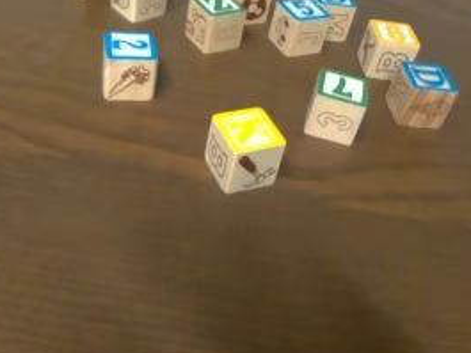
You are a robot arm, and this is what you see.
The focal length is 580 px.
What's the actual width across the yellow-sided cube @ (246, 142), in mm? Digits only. 45
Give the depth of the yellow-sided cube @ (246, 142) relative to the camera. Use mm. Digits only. 291
